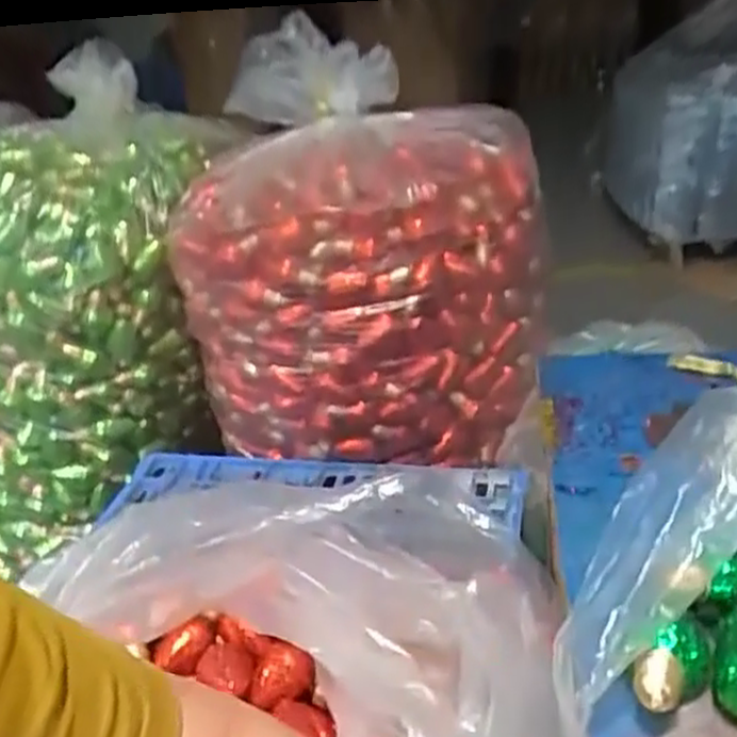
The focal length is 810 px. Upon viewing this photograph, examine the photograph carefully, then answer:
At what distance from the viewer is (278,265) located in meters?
1.032

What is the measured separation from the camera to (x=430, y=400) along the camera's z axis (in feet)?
3.954

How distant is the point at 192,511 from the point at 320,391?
0.378m

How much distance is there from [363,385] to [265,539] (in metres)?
0.404

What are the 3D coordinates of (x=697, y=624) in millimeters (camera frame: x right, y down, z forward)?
(215, 168, 532)

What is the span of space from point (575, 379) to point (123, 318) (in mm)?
711

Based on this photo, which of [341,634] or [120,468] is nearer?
[341,634]

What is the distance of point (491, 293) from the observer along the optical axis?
3.871 feet

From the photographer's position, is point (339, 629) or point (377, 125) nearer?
point (339, 629)

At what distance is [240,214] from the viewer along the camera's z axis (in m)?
1.159

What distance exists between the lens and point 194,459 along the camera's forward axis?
1309mm

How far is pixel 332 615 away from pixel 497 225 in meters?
0.719

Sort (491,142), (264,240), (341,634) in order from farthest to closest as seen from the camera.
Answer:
(491,142)
(264,240)
(341,634)

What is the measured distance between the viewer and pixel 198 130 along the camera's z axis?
143.6 cm

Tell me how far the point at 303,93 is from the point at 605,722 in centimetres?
109.0

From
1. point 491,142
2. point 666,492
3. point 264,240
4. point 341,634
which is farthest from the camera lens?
point 491,142

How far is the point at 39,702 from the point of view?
8.79 inches

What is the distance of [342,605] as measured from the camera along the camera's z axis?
69.4 centimetres

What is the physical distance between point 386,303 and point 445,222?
133mm

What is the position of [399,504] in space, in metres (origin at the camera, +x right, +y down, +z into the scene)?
(0.031, 0.133, 0.795)

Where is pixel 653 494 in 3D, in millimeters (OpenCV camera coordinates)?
(172, 76, 490)

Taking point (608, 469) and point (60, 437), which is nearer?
point (608, 469)

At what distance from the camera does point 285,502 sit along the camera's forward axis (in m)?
0.786
